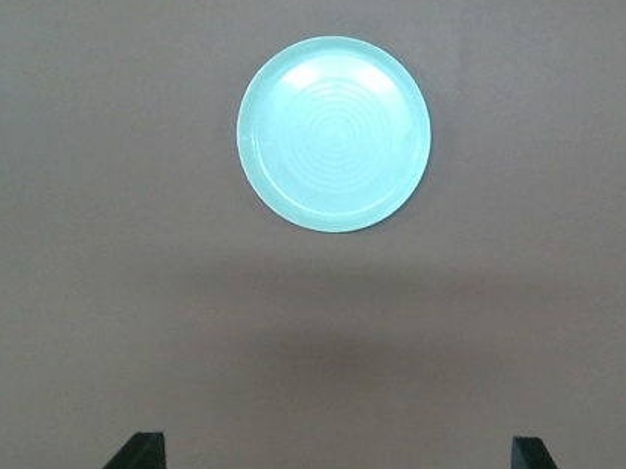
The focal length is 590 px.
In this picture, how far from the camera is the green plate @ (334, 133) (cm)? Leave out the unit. 57
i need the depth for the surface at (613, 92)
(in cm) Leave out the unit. 54
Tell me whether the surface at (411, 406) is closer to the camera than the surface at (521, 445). No
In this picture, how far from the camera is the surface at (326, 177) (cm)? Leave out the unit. 58
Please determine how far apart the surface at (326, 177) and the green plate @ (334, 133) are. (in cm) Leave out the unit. 4
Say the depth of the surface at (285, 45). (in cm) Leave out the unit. 57
